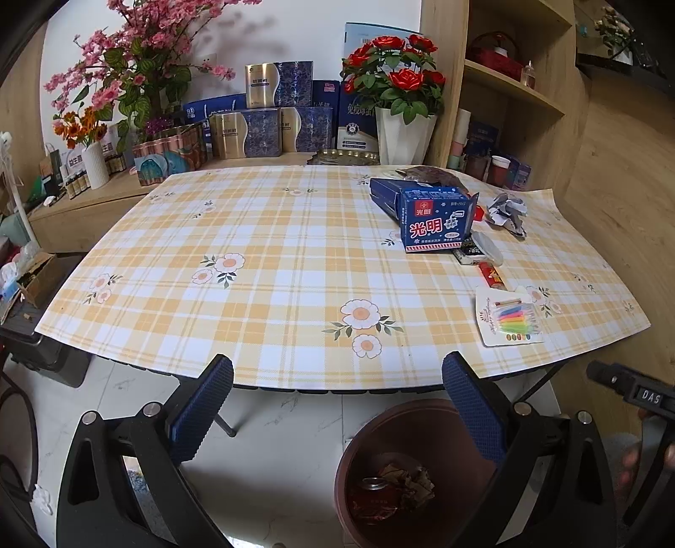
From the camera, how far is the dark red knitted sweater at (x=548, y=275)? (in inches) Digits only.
dark red knitted sweater not visible

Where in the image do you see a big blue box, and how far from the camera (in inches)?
(x=435, y=219), 12.0 inches

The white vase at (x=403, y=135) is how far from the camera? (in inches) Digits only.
23.4

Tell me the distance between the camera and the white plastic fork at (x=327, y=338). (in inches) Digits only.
white plastic fork not found

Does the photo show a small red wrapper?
yes

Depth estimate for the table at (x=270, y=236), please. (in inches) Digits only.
13.9

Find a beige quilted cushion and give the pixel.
no beige quilted cushion visible

